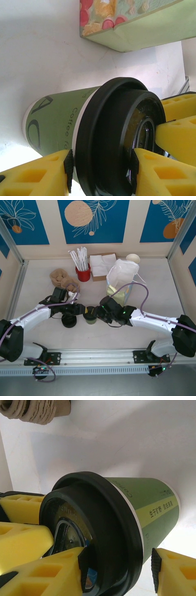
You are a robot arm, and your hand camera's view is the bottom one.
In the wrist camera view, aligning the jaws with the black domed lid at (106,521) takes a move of 8 millimetres to the left and 21 millimetres up.
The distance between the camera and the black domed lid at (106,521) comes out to 88 millimetres.
